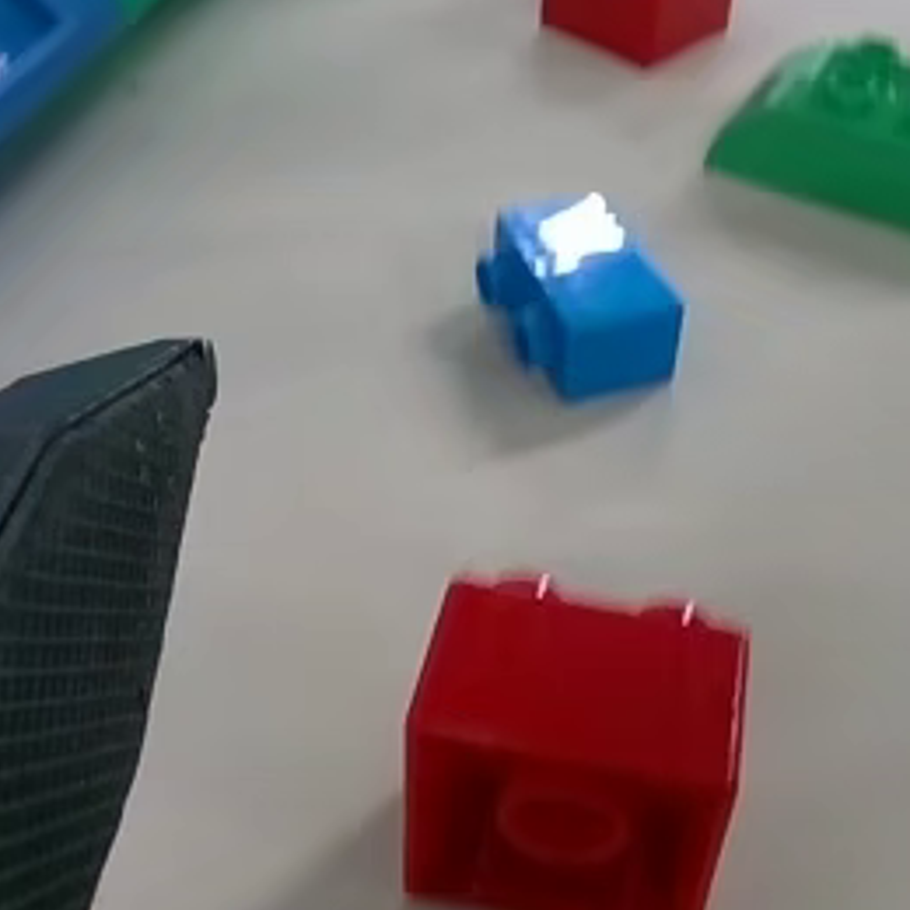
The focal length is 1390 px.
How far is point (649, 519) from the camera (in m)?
0.20
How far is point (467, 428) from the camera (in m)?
0.21
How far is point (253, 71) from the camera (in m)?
0.29
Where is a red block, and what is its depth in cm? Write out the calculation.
Location: (572, 726)
Edges: (407, 723), (737, 787)
Span in the image = √((737 - 407)² + (787 - 723)²) = 336 px
Actual span ≈ 3.1 cm
Depth = focal length × actual span / span in the image = 1390 × 3.1 / 336 = 12.8 cm
